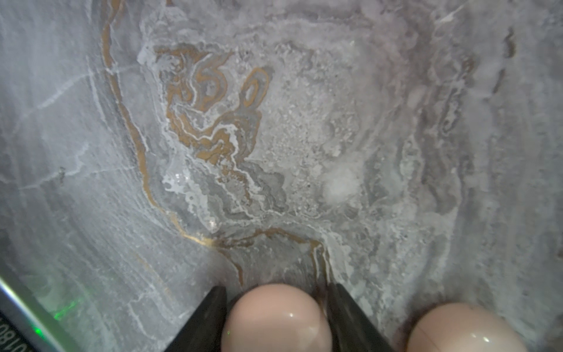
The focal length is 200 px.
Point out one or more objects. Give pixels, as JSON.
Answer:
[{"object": "pale pink pebble-like earphone case", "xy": [276, 319]}]

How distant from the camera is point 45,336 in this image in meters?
0.097

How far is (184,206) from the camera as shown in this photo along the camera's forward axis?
91 mm

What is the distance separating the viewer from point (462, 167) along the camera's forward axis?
91mm

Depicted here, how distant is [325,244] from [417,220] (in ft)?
0.148

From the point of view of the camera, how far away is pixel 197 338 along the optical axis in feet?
0.207

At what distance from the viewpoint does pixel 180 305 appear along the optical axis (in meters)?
0.096

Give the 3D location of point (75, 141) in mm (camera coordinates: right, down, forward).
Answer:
(-89, -16, 87)

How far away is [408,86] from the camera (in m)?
0.087

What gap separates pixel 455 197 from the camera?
0.093 m

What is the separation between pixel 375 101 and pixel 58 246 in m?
0.158

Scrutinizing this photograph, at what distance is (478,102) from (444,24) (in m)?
0.035

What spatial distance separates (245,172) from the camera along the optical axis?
0.089 meters

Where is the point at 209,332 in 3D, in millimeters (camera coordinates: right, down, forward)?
(-24, 50, 70)

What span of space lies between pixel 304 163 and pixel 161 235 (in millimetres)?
74
